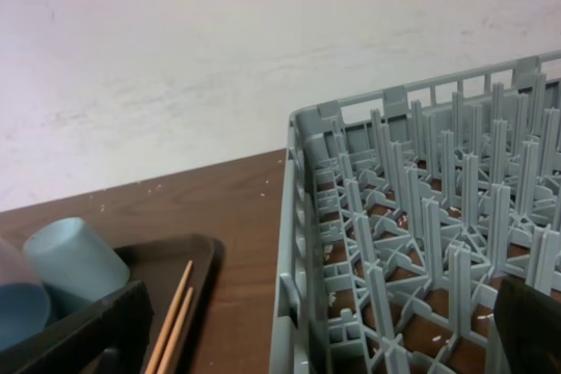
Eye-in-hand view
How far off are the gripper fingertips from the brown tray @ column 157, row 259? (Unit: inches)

14.8

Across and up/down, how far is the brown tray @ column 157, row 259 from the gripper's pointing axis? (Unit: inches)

left: 8.0, down: 7.0

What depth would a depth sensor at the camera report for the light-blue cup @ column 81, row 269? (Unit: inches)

13.5

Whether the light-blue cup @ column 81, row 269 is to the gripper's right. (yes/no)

no

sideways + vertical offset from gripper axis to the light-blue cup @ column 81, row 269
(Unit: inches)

left: 9.9, down: 5.9

